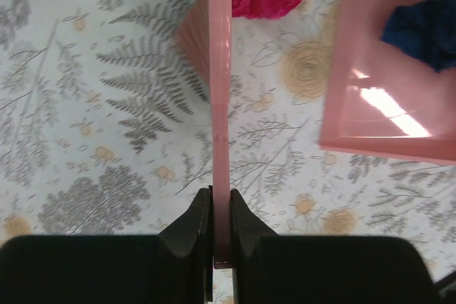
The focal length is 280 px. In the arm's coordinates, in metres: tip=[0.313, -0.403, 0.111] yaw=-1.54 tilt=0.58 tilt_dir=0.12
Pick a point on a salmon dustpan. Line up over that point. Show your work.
Salmon dustpan: at (411, 112)
Where the gripper would land: (230, 146)
Gap right in the picture ≈ 0.145 m
Gap up in the picture ≈ 0.033 m
Picture right, in the arm's axes = (cos(yaw), sin(yaw)) = (cos(-1.54), sin(-1.54)) = (0.031, -1.000)
Picture up, in the arm's axes = (-sin(yaw), cos(yaw)) = (1.000, 0.031)
Move = gap right * picture right + gap up * picture up = 0.145 * (0.031, -1.000) + 0.033 * (1.000, 0.031) = (0.037, -0.144) m
New position = tip + move = (0.313, -0.403) + (0.037, -0.144) = (0.350, -0.547) m
Distance to move = sqrt(0.037^2 + (-0.144)^2) = 0.149 m
Already lined up (within 0.02 m)? 0.149 >= 0.02, so no
